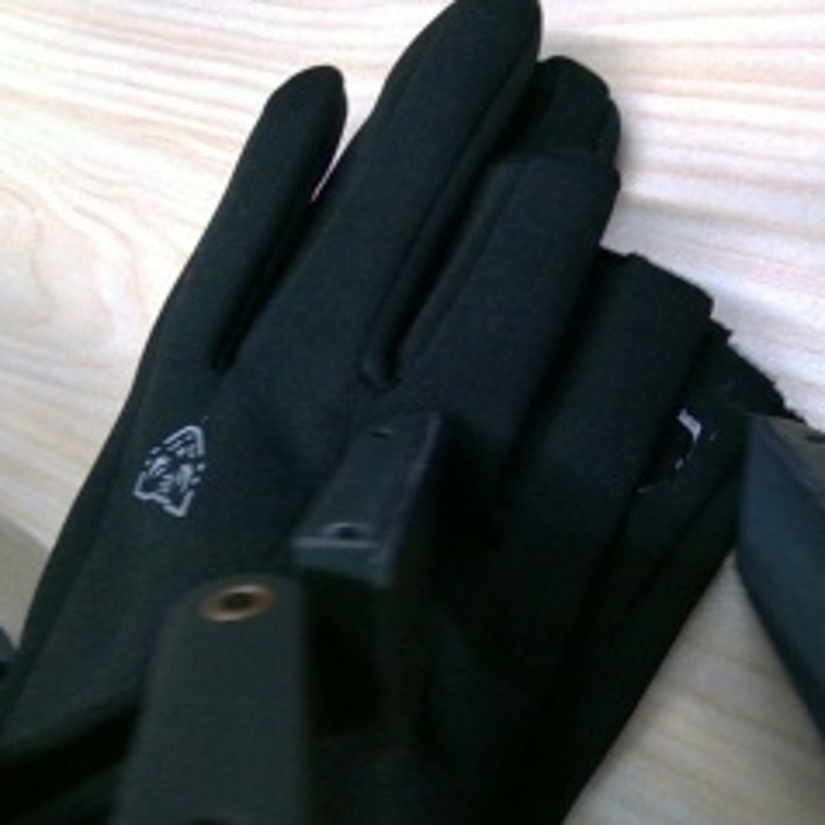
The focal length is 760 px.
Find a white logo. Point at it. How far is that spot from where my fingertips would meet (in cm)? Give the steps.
Where the fingertips would meet: pixel (575, 459), depth ≈ 11.2 cm
White logo: pixel (168, 483), depth ≈ 9.9 cm
Ahead = object depth − fingertip depth = 9.9 − 11.2 = -1.3 cm
Right of the fingertips ≈ -5.4 cm
Down from the fingertips ≈ 0.2 cm
Straight-line distance = √(ahead² + right² + down²) = √((-1.3)² + (-5.4)² + 0.2²) = 5.6 cm
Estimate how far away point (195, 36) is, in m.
0.204
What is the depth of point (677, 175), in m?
0.137
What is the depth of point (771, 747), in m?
0.100
